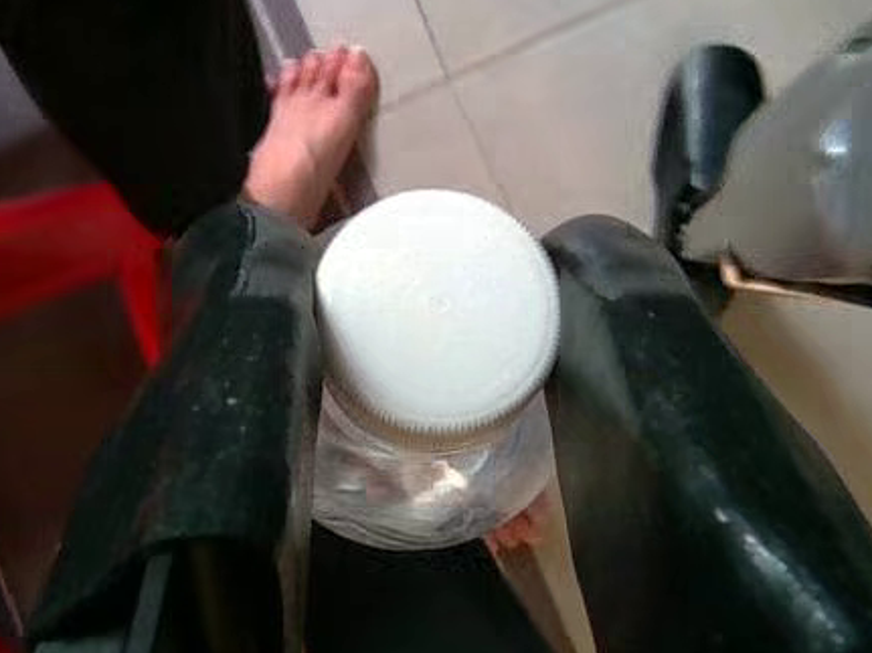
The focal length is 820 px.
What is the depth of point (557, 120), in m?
0.64
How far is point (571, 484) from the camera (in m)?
0.09
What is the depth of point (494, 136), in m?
0.65
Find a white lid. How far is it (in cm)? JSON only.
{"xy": [436, 288], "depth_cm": 8.7}
